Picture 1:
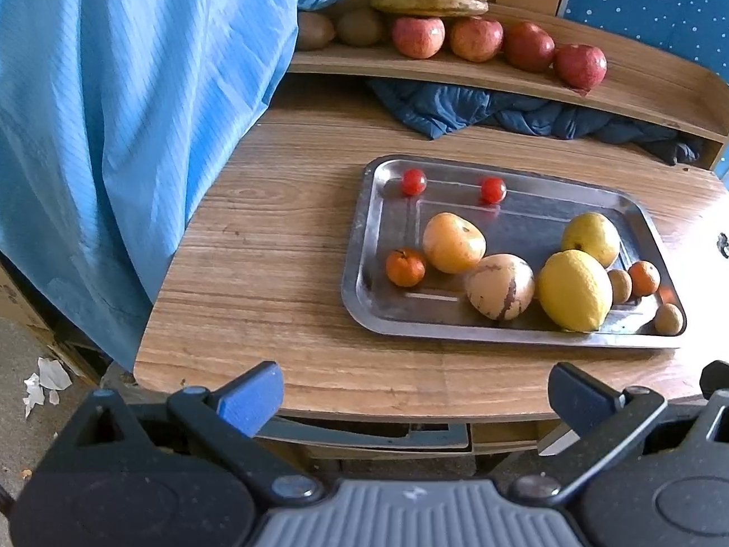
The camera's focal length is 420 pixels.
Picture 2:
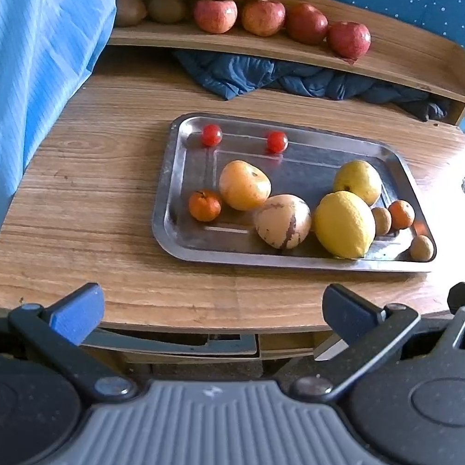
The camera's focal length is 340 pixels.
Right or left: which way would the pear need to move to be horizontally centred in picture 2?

left

